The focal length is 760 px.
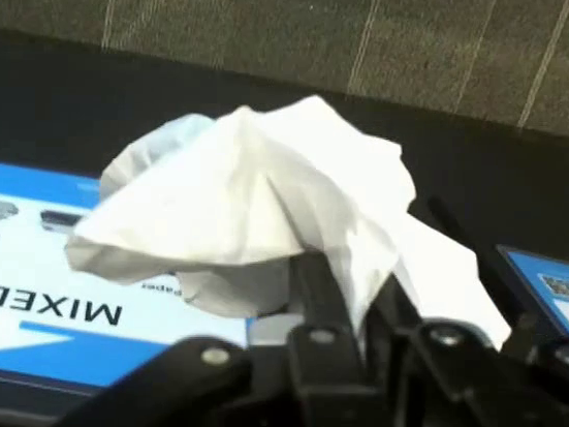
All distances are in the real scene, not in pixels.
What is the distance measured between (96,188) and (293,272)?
35.9 centimetres

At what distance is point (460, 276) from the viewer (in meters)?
0.161

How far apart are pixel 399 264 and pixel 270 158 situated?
0.036 metres

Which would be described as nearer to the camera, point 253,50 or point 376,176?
point 376,176

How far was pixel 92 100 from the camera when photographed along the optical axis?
68.0 cm

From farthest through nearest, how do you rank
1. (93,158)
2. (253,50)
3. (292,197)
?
1. (253,50)
2. (93,158)
3. (292,197)

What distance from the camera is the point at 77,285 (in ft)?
1.262

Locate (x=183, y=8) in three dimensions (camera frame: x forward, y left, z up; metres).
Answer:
(0.896, 0.122, 0.246)

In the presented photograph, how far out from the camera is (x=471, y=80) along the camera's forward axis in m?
0.978

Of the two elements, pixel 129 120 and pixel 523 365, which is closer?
pixel 523 365

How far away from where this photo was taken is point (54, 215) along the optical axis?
448 mm

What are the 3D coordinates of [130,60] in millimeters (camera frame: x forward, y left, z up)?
(862, 179, 178)

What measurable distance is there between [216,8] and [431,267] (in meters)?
0.793

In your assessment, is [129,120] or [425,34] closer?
[129,120]

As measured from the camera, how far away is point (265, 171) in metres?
0.168

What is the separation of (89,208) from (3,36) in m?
0.449

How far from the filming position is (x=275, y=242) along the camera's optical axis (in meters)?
0.165

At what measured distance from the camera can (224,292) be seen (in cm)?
17.3

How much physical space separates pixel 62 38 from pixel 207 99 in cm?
24.1

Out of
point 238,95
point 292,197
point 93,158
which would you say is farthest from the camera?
point 238,95

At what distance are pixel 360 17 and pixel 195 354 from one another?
85.6 centimetres

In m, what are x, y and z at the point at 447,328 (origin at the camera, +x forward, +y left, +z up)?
(0.135, -0.028, -0.020)

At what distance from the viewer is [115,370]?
331 millimetres
